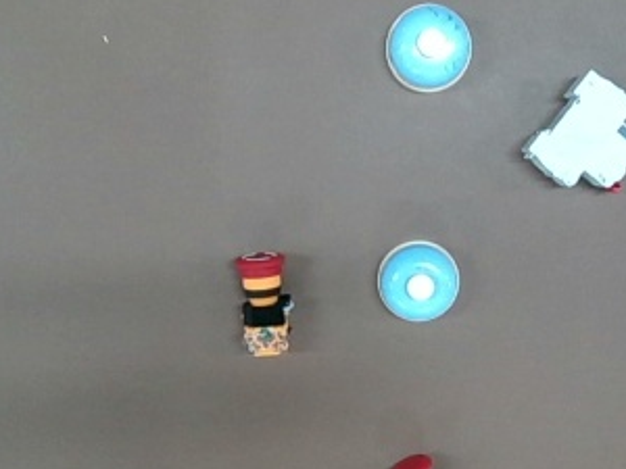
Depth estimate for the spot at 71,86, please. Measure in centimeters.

About 64.6 cm.

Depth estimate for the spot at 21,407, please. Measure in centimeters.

About 67.3 cm.

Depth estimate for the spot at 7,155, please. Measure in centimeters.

About 65.5 cm.

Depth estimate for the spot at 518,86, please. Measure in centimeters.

About 61.7 cm.

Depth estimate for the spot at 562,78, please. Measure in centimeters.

About 61.4 cm.

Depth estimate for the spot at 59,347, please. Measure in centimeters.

About 66.6 cm.

